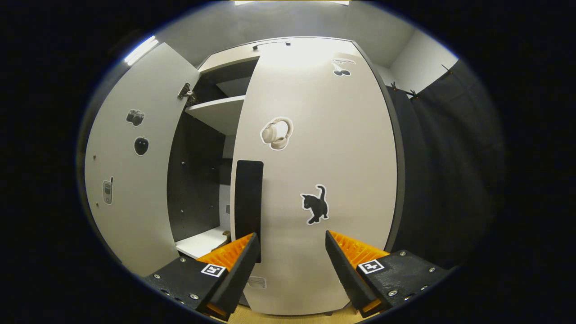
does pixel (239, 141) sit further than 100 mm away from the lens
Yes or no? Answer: Yes
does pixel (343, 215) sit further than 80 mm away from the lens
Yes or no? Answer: Yes
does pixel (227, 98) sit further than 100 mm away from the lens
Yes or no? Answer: Yes
